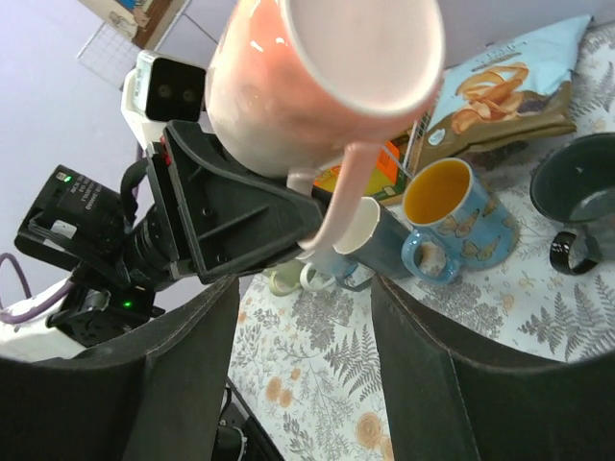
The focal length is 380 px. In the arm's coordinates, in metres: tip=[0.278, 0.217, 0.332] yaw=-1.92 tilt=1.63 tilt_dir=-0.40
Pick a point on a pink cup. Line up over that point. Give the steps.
Pink cup: pixel (317, 81)
Spot straight below the gripper: (588, 448)
Gap right in the image ≈ 0.053 m (measured in the arm's xy plane; from this camera angle, the point appears left of the landing spot)
Gap up in the image ≈ 0.027 m
Image right, in the arm's axes = (cos(yaw), sin(yaw)) = (cos(-1.92), sin(-1.92)) = (-0.342, -0.940)
Image up, in the arm's axes = (-sin(yaw), cos(yaw)) = (0.940, -0.342)
Move = gap right * image right + gap up * image up = 0.053 * (-0.342, -0.940) + 0.027 * (0.940, -0.342) = (0.007, -0.059) m
Goal = tip + move = (0.278, 0.217) + (0.007, -0.059) = (0.285, 0.158) m
Distance to move = sqrt(0.007^2 + (-0.059)^2) = 0.059 m
Lined up to begin with (within 0.02 m)? 0.059 >= 0.02, so no
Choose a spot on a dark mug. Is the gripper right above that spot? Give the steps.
Dark mug: pixel (573, 184)
Spot straight below the gripper: (588, 448)
Gap right in the image ≈ 0.102 m (measured in the arm's xy plane; from this camera angle, the point appears left of the landing spot)
Gap up in the image ≈ 0.207 m
Image right, in the arm's axes = (cos(yaw), sin(yaw)) = (cos(-1.92), sin(-1.92)) = (-0.342, -0.940)
Image up, in the arm's axes = (-sin(yaw), cos(yaw)) = (0.940, -0.342)
Move = gap right * image right + gap up * image up = 0.102 * (-0.342, -0.940) + 0.207 * (0.940, -0.342) = (0.160, -0.167) m
Goal = tip + move = (0.278, 0.217) + (0.160, -0.167) = (0.438, 0.050) m
Distance to move = sqrt(0.160^2 + (-0.167)^2) = 0.231 m
Lined up (within 0.02 m)? 0.231 >= 0.02, so no
